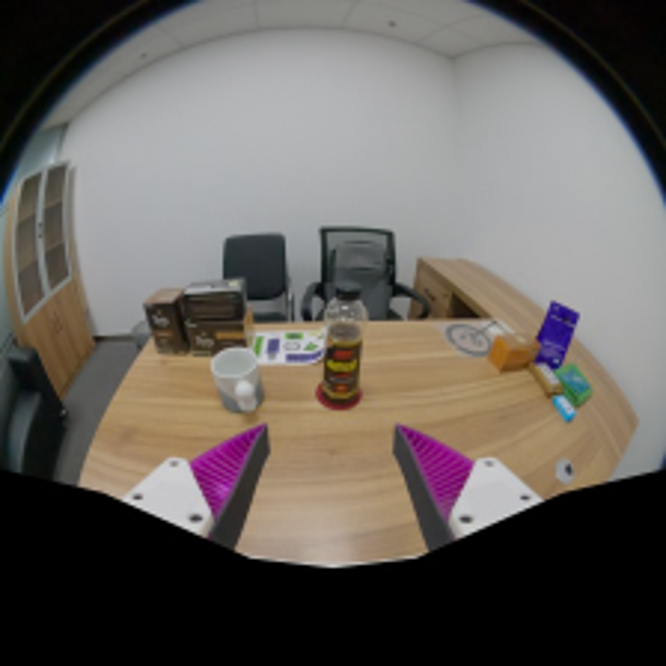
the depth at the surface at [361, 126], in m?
The camera is 1.278 m from the surface at [361, 126].
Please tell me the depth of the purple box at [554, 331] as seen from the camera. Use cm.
Maybe 55.8 cm.
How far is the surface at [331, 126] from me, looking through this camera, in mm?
About 1264 mm.
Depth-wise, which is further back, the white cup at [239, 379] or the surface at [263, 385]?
The more distant is the surface at [263, 385].
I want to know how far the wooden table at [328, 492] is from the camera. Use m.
Looks like 0.331 m.
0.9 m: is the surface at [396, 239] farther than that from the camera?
Yes
